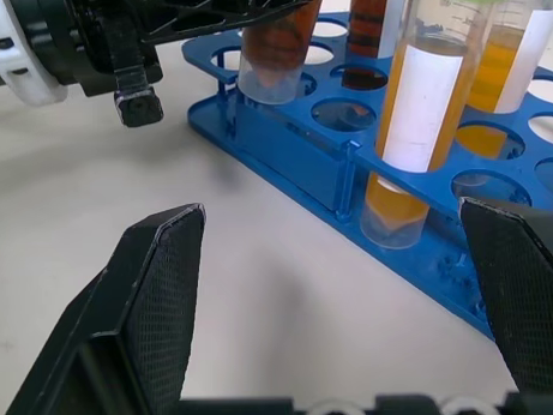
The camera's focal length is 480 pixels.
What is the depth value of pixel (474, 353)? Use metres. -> It's about 0.171 m away.
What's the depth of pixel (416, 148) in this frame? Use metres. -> Looks like 0.166 m.
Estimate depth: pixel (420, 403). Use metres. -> Pixel (420, 403) sits about 0.052 m away.
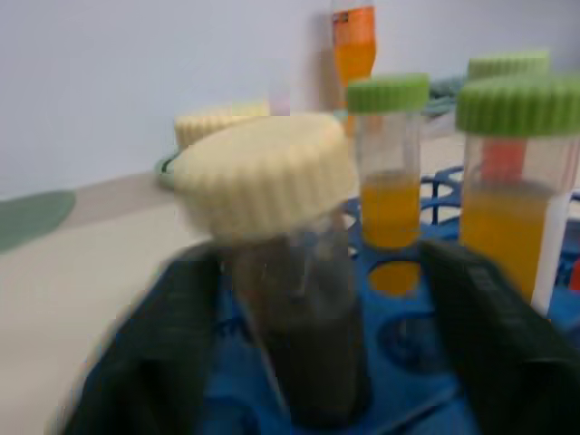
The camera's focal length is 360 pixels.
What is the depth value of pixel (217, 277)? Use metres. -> It's about 0.092 m away.
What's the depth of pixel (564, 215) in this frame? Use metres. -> Looks like 0.097 m.
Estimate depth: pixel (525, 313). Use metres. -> Pixel (525, 313) sits about 0.064 m away.
